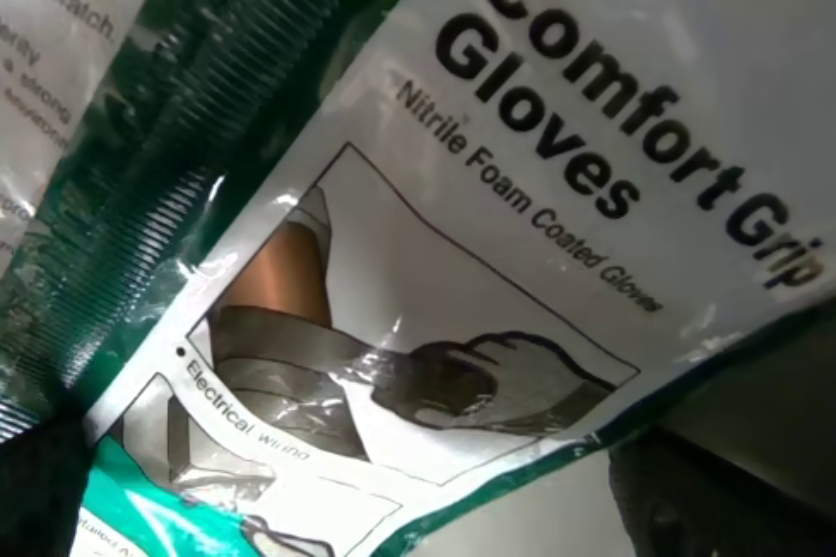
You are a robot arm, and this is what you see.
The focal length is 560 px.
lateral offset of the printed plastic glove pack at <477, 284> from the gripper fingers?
19 mm to the right.
